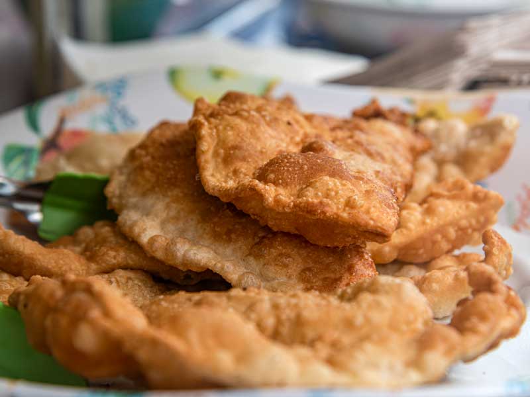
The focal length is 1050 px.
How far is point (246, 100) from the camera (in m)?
0.432
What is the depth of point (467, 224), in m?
0.411
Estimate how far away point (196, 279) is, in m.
0.397
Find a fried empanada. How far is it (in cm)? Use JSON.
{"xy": [268, 335], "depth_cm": 33.2}
